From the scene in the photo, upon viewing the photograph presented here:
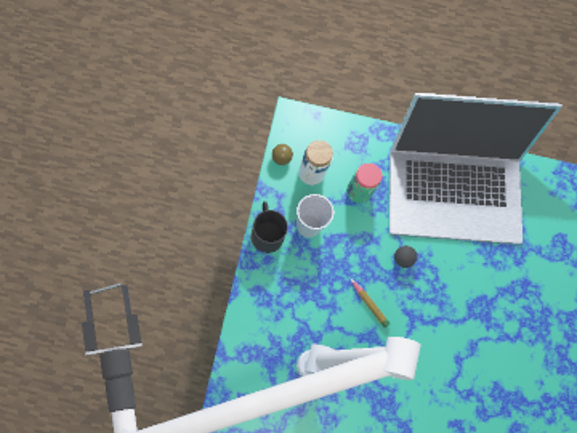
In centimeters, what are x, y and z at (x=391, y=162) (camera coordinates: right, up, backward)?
(27.0, 13.9, -166.3)

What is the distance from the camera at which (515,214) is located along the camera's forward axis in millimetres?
1655

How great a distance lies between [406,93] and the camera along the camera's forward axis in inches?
97.52

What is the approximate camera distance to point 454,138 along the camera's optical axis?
162.7 cm

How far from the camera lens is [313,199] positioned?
1.52m

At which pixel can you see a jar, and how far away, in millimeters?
(364, 183), 1522 millimeters

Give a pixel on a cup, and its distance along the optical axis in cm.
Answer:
[313,215], 159.3 cm

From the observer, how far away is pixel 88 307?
3.862ft

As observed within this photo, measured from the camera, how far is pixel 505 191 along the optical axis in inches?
65.89

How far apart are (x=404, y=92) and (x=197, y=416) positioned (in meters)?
1.74

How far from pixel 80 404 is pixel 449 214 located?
1.32m

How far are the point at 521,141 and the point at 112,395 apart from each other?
1.19 meters

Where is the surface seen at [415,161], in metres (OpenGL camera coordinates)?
(0.334, 0.143, -1.672)

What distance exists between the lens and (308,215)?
1.59 meters

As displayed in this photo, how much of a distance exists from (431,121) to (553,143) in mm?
1121

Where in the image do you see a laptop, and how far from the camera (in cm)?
(462, 167), 168.2 cm

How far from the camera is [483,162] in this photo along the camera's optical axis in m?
1.69
